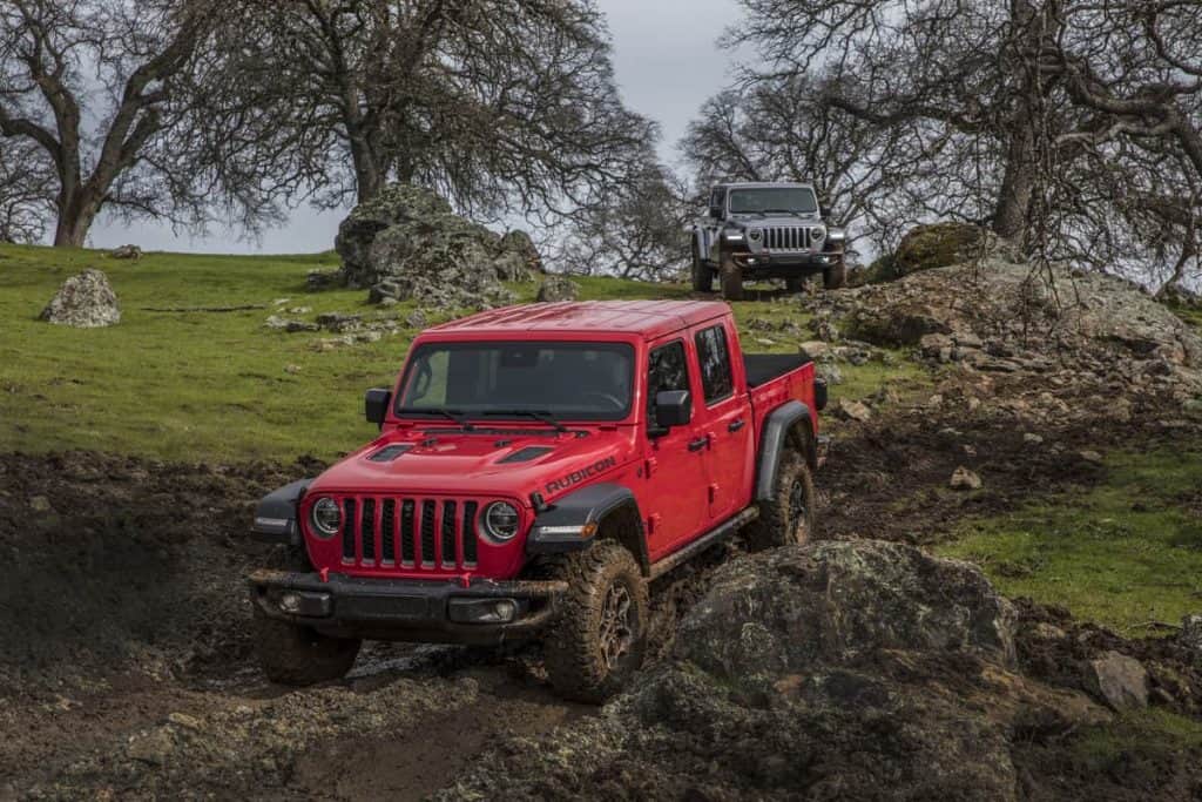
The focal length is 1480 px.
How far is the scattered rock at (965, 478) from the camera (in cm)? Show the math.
Edge pixels: (948, 483), (982, 483)
Actual size: about 36.0 cm
Apparent size = 982 - 948 = 34 px
Depth = focal length * actual size / apparent size = 1480 * 36.0 / 34 = 1567.1 cm
